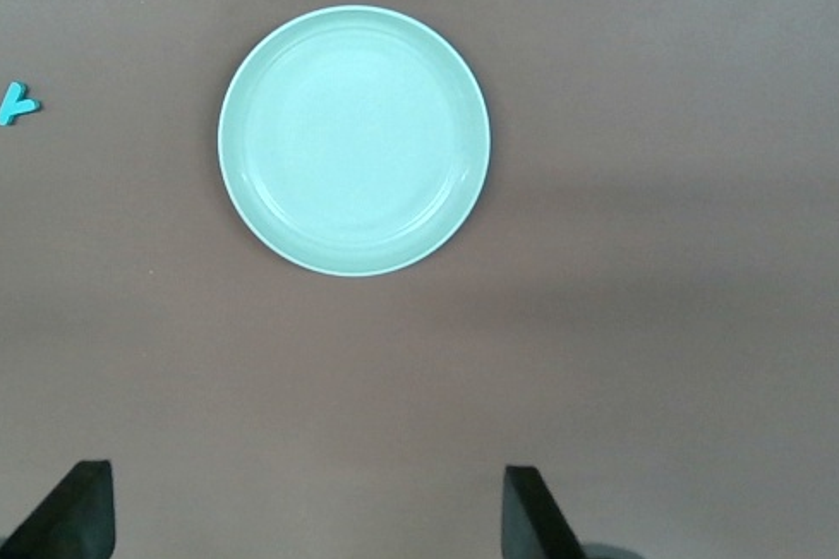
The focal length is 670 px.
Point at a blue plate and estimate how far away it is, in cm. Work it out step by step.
Pixel: (356, 138)
Edges: (258, 236), (449, 45)
Size in the image = sqrt((449 - 258)^2 + (236 - 45)^2) = 270 px
Real size: about 19.7 cm
Distance = focal length * real size / size in the image = 670 * 19.7 / 270 = 48.9 cm
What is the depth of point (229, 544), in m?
0.612
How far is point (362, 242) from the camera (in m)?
0.520
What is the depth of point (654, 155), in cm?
51.2
